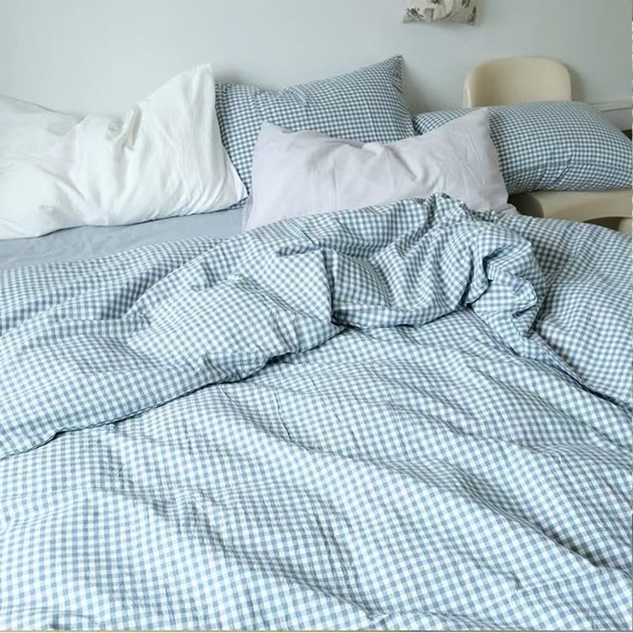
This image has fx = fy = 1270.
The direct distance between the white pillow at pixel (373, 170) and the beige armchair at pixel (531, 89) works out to 1.16 metres.
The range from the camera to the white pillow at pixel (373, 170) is 3.31 metres.
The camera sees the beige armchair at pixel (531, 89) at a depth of 4.24 metres.
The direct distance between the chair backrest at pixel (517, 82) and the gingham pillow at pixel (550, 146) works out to 0.65 metres.
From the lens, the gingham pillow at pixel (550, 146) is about 3.65 metres away.
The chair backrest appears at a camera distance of 4.23 metres.
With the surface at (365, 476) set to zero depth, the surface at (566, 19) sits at 1.83 metres.
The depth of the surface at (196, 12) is 3.76 metres.
